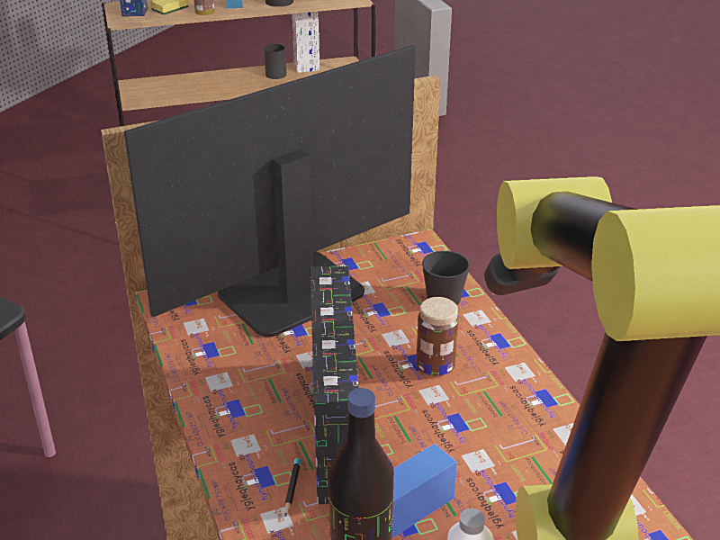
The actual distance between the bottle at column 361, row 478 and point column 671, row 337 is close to 0.43 metres.
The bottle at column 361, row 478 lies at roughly 1.13 metres from the camera.
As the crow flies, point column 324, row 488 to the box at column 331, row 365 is 0.17 metres.
